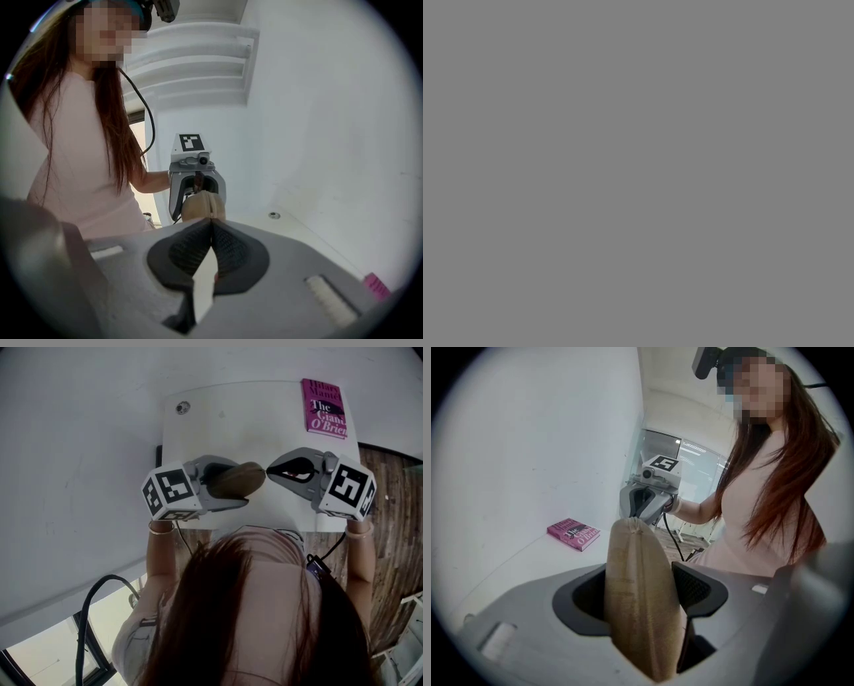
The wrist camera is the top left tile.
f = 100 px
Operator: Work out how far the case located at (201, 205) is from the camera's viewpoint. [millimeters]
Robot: 127 mm.
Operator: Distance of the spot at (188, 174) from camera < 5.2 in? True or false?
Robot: False.
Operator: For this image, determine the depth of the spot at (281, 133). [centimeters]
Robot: 50.6 cm.
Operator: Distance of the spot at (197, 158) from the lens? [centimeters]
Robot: 21.7 cm.
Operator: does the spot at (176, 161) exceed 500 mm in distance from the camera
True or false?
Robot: False.
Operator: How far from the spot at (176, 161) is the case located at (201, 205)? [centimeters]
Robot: 12.6 cm.
